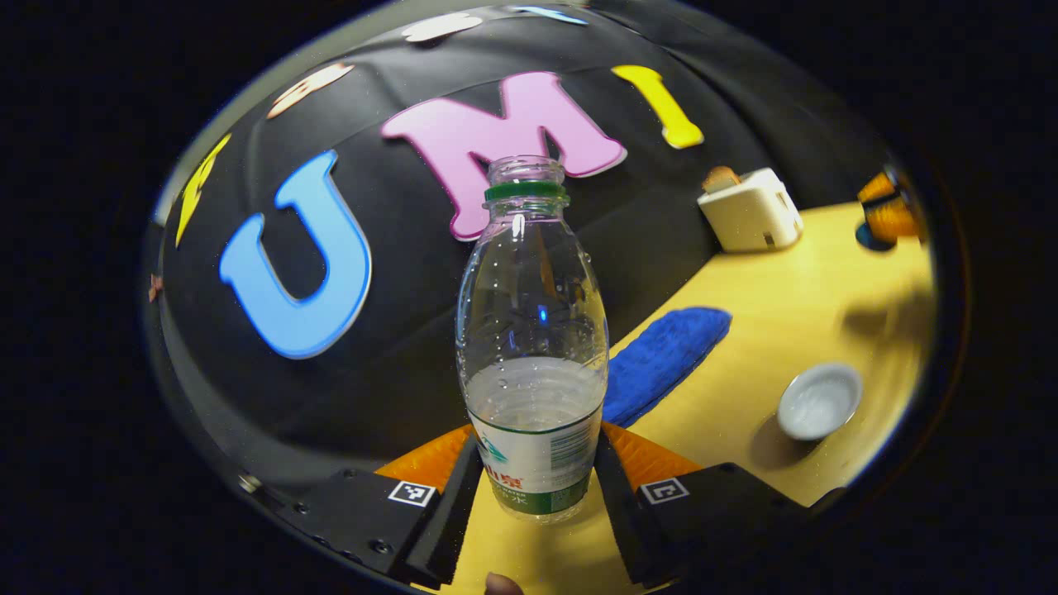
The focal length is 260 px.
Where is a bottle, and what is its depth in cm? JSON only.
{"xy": [531, 315], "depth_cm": 8.1}
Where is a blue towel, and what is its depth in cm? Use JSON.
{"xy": [666, 352], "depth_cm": 30.9}
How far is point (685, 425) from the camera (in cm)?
19.1
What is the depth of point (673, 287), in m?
0.485
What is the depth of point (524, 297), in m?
0.081
